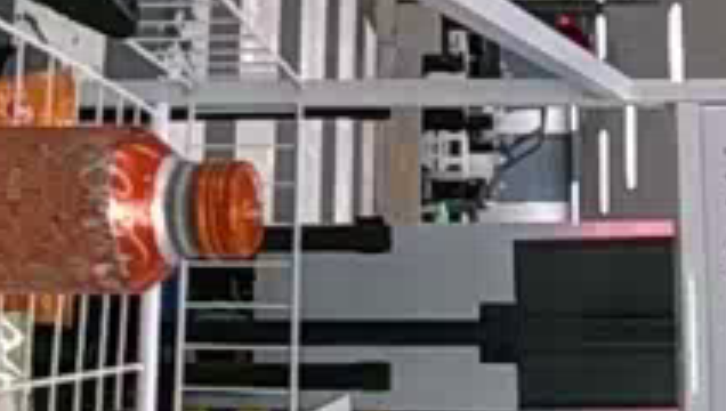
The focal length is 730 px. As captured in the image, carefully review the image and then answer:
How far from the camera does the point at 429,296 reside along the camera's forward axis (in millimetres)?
2157

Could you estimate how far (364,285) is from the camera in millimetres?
2208

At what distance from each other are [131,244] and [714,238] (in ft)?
1.102

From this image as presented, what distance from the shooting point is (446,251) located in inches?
84.98

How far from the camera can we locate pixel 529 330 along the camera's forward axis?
1.296m

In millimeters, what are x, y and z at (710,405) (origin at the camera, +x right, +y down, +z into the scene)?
(212, 122, 416)

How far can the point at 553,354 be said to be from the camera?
1.309 metres

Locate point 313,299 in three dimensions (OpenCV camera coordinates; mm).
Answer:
(-139, 285, 2236)

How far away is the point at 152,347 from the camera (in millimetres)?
509

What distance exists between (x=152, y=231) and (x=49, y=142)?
0.051 m

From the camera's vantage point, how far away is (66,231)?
27.9 centimetres

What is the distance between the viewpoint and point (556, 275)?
135.4 centimetres

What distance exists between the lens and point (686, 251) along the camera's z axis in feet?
1.412

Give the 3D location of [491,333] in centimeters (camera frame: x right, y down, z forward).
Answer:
(24.0, 23.7, 131.8)
